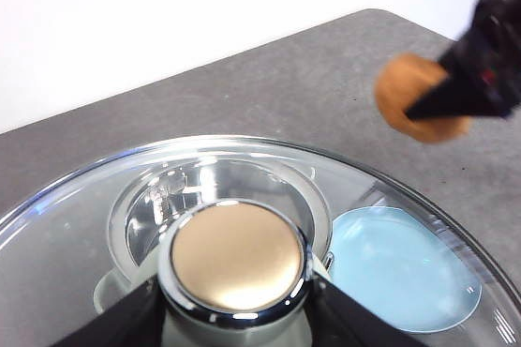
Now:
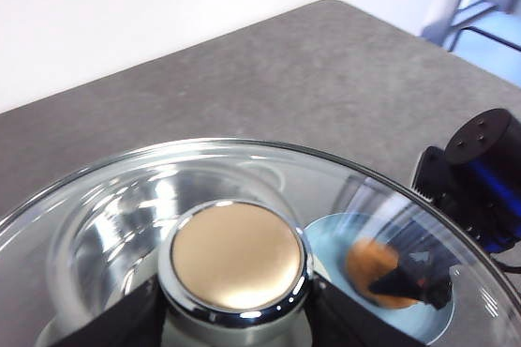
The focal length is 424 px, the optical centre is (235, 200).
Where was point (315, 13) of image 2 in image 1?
[358, 22]
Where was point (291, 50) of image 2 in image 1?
[333, 56]
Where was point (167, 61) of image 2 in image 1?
[215, 67]
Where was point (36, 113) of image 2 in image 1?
[97, 111]
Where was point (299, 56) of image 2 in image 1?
[340, 62]
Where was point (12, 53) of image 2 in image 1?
[79, 58]
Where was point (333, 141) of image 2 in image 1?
[369, 140]
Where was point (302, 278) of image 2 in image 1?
moved
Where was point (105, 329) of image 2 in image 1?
on the gripper
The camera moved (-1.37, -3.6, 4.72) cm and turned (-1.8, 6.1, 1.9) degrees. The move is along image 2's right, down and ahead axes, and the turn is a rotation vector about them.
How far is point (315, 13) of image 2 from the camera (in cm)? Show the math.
Match in image 1: (358, 22)
Lens distortion: small
With the camera's turn undone = (358, 22) rotated by (1.8, -6.1, -1.9) degrees = (306, 7)
Disparity in x = 306 - 315 = -9 px, too small to triangulate
Estimated depth ≈ 104.2 cm
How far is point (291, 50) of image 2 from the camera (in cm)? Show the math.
Match in image 1: (333, 56)
Lens distortion: small
With the camera's turn undone = (333, 56) rotated by (1.8, -6.1, -1.9) degrees = (282, 41)
Disparity in x = 282 - 291 = -9 px, too small to triangulate
Estimated depth ≈ 91.9 cm
